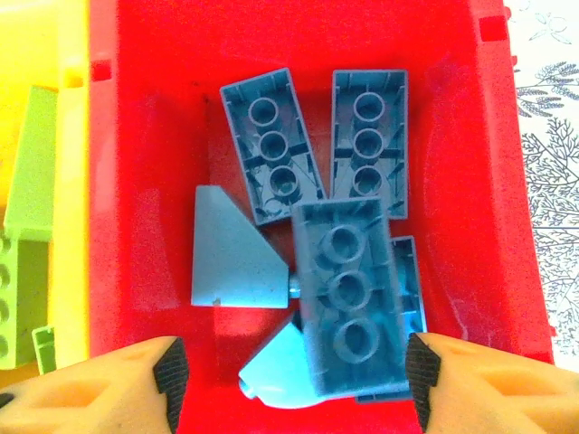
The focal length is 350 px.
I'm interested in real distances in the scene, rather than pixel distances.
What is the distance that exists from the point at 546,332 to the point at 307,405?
85 millimetres

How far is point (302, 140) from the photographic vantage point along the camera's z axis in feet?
0.488

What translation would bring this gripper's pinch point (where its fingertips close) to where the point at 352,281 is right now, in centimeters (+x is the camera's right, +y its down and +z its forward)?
(2.0, -1.3, 3.1)

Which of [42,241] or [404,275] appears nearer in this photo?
[404,275]

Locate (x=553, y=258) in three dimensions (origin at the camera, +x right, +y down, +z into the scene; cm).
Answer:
(12.0, 1.9, 16.1)

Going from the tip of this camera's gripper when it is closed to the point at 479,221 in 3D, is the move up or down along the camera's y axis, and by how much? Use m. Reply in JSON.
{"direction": "up", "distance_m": 0.034}

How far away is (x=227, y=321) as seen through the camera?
0.551 feet

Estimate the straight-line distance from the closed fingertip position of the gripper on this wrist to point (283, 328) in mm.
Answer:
45

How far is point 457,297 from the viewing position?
4.58 inches

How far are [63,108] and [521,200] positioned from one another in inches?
5.12

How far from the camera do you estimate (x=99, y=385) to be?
0.070 m

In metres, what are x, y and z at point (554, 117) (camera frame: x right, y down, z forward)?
(0.125, -0.047, 0.166)

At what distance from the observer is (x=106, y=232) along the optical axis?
0.099 metres

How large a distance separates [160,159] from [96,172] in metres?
0.027

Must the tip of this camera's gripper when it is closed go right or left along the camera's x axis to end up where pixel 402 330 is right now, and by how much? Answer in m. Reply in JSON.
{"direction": "right", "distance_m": 0.035}

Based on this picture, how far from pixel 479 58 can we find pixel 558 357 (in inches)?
5.54

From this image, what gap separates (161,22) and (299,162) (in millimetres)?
72

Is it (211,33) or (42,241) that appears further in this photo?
(42,241)

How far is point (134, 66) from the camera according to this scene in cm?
11.2

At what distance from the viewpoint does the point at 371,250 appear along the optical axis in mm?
127

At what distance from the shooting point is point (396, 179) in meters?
0.147

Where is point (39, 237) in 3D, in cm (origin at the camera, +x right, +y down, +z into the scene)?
(-11.7, 0.9, 16.1)

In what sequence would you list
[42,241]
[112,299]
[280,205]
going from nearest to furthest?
[112,299] < [280,205] < [42,241]

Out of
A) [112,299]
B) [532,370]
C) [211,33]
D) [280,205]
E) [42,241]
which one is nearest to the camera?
[532,370]

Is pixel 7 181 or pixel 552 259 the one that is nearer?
pixel 552 259

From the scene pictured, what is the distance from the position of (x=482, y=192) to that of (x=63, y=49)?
5.09 inches

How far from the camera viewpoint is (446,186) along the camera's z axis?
4.75 inches
